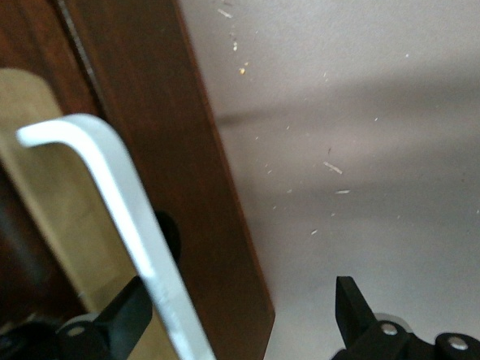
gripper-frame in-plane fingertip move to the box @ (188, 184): left 4.0 cm; up 4.8 cm
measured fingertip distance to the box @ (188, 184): 8.3 cm
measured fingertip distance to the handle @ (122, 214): 7.8 cm
